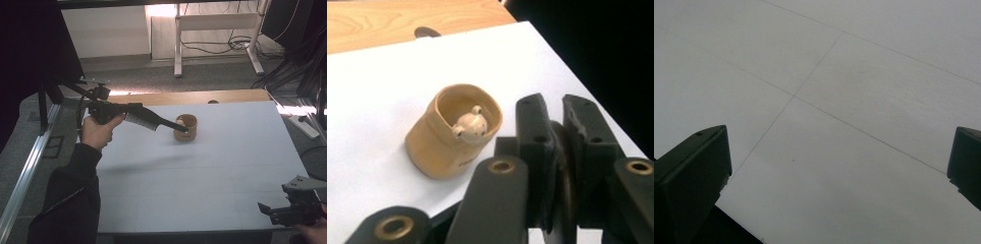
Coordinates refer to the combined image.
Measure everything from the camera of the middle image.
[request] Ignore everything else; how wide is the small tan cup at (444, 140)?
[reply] 2.6 inches
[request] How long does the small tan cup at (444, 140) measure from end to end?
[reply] 4.2 inches
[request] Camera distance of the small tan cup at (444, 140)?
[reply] 11.5 inches
